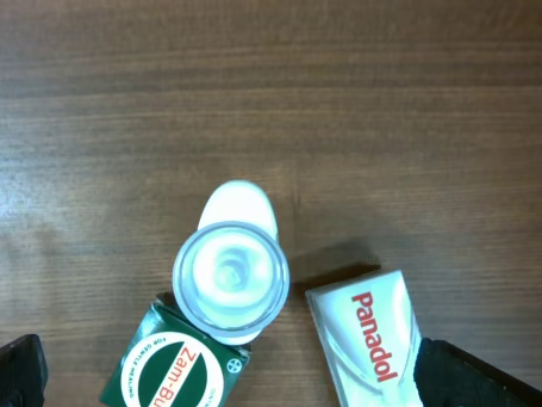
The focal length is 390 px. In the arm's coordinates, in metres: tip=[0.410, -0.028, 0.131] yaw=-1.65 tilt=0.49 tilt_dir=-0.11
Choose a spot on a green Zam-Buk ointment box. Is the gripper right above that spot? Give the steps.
Green Zam-Buk ointment box: at (176, 374)
Spot straight below the gripper: (239, 348)
Gap right in the image ≈ -0.032 m
Gap up in the image ≈ -0.045 m
Image right, in the arm's axes = (cos(yaw), sin(yaw)) = (cos(-1.65), sin(-1.65)) = (-0.079, -0.997)
Image up, in the arm's axes = (-sin(yaw), cos(yaw)) = (0.997, -0.079)
Move = gap right × image right + gap up × image up = -0.032 × (-0.079, -0.997) + (-0.045) × (0.997, -0.079) = (-0.042, 0.035) m
Target = tip + move = (0.410, -0.028) + (-0.042, 0.035) = (0.368, 0.007) m
Distance to move = √((-0.042)² + 0.035²) = 0.055 m
Lined up (within 0.02 m)? 0.055 ≥ 0.02, so no
